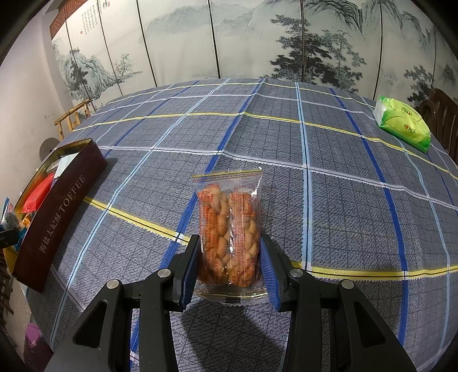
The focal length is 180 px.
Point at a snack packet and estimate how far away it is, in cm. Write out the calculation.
Location: (229, 203)
Opposite edges: (201, 237), (259, 235)
Size in the image = √((259 − 201)² + (237 − 235)²) = 58 px
Actual size ≈ 4.0 cm
Depth = focal length × actual size ÷ size in the image = 180 × 4.0 ÷ 58 = 12.4 cm
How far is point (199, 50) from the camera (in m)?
0.788
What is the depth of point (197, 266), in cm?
9.8
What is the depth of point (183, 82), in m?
0.509
